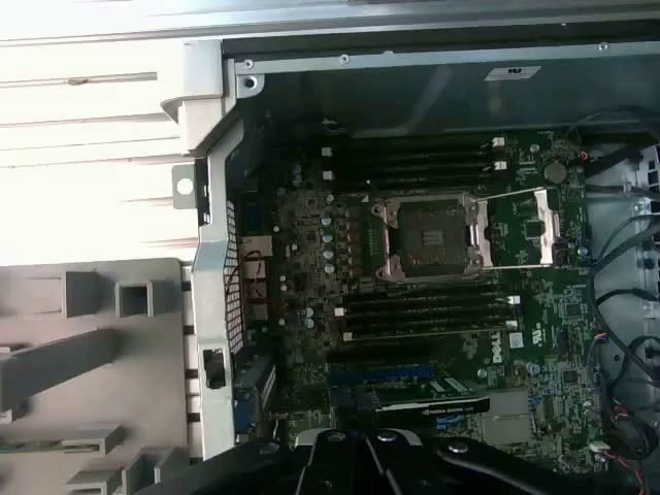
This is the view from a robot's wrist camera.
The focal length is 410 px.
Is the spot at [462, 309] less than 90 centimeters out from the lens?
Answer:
Yes.
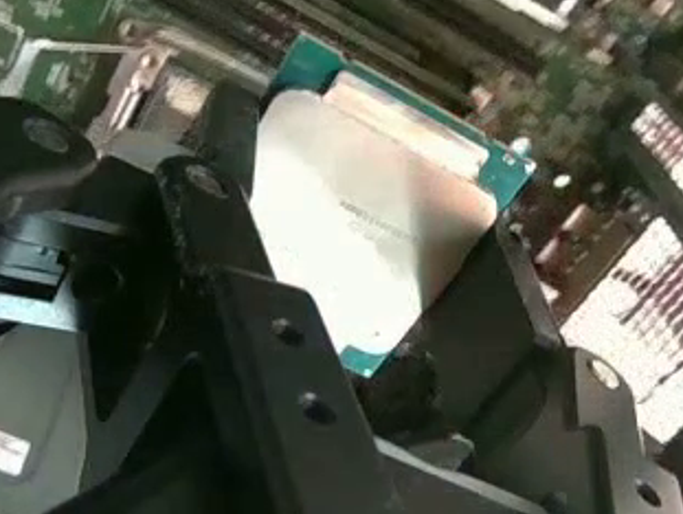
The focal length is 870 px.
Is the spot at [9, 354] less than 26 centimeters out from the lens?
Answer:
No.
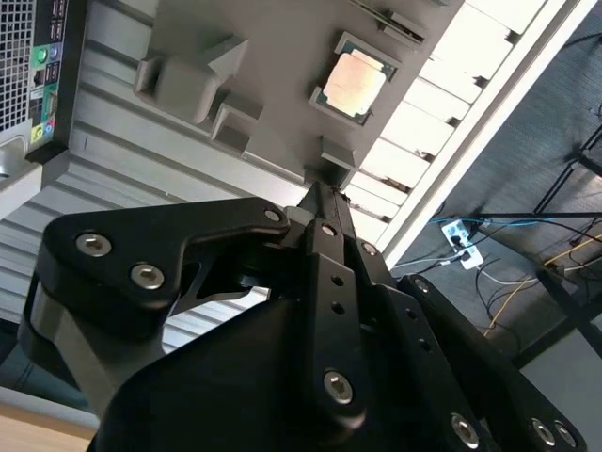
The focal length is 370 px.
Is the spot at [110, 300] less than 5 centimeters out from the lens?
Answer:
No.
